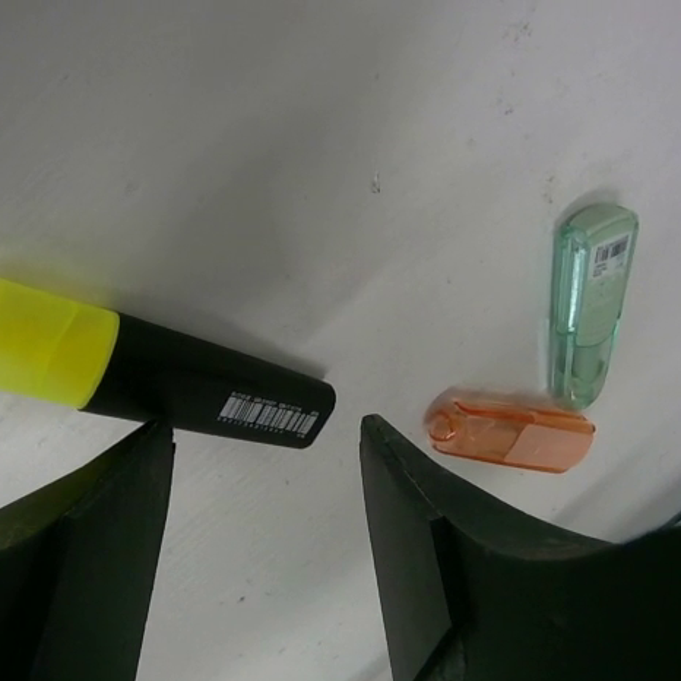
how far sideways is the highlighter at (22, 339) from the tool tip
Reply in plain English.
The lateral offset of the highlighter at (22, 339) from the gripper fingertips is 5.5 centimetres left.
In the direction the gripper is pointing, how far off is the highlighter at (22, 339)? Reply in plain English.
The axial distance from the jaws to the highlighter at (22, 339) is 0.6 centimetres.
